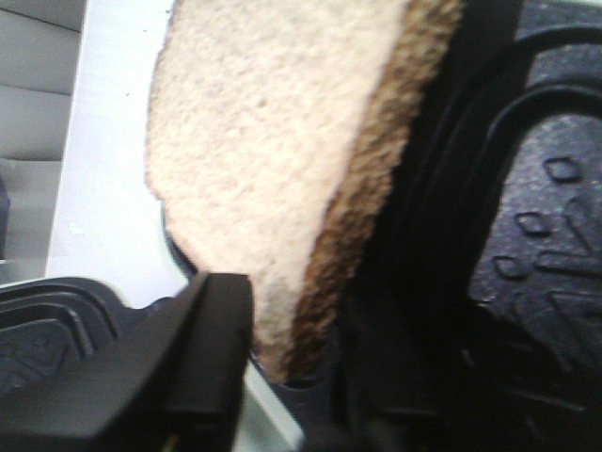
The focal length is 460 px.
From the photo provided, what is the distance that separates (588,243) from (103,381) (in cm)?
9.4

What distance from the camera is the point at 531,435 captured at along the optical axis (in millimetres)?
104

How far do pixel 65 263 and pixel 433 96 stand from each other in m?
0.517

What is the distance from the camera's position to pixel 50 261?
56.9 centimetres

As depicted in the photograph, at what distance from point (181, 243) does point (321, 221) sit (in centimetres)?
8.2

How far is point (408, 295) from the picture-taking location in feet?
0.414

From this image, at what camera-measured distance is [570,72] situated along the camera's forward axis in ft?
0.311

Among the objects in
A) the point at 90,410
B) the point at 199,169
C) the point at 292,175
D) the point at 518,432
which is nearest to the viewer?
the point at 90,410

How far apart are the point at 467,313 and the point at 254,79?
96 mm

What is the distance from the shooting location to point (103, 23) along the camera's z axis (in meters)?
0.450

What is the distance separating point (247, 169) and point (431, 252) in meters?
0.065

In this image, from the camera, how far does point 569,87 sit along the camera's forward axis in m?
0.095

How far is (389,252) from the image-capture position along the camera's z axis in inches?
5.12

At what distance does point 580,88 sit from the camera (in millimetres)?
94

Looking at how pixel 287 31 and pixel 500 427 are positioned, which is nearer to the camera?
pixel 500 427

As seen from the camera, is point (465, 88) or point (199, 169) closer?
point (465, 88)

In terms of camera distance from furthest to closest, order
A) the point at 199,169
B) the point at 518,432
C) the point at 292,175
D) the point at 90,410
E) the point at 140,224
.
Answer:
the point at 140,224 → the point at 199,169 → the point at 292,175 → the point at 518,432 → the point at 90,410

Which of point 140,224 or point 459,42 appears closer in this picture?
point 459,42

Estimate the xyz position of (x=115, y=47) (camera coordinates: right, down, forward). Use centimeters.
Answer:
(-17.2, -14.5, 42.9)

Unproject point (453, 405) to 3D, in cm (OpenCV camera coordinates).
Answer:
(2.4, 3.1, 7.3)

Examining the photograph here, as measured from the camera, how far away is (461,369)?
0.379 feet

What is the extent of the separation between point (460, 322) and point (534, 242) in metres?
0.027

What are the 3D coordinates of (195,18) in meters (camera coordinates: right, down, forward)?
(-0.042, -0.074, 0.183)
